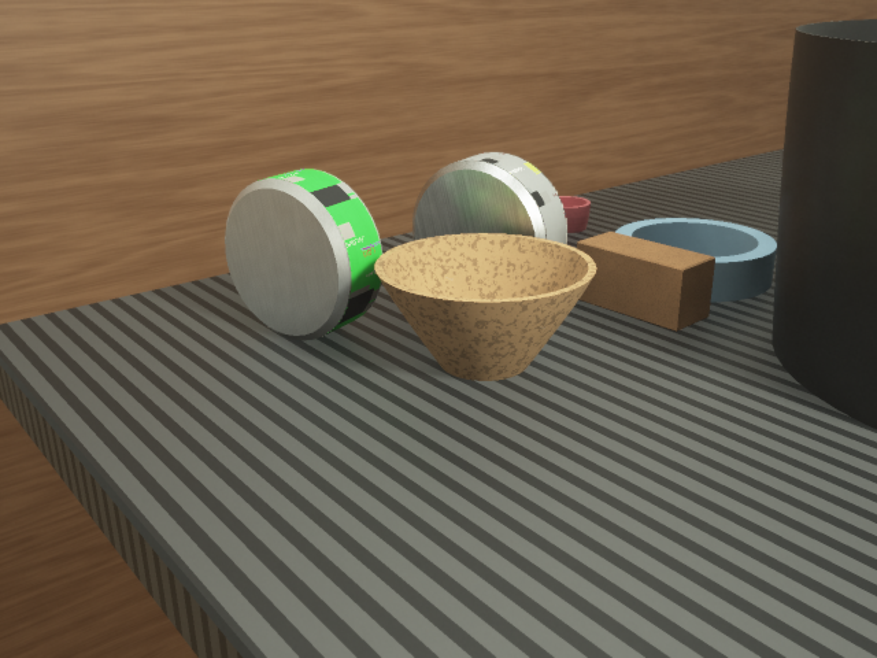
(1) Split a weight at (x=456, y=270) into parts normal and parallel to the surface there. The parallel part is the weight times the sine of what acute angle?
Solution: 60°
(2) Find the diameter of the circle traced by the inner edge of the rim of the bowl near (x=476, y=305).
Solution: 97 mm
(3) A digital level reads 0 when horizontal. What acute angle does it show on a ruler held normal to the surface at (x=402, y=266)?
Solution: 28°
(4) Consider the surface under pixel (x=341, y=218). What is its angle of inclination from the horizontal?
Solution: 53°
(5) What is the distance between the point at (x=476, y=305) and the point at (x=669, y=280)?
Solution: 142 mm
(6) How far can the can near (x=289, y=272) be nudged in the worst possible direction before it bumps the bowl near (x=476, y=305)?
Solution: 7 mm
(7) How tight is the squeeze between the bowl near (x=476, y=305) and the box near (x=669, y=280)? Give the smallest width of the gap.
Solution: 52 mm
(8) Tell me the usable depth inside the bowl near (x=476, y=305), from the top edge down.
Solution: 48 mm
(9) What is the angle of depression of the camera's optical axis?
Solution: 22°
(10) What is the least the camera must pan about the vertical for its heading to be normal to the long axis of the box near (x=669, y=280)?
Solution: 48°
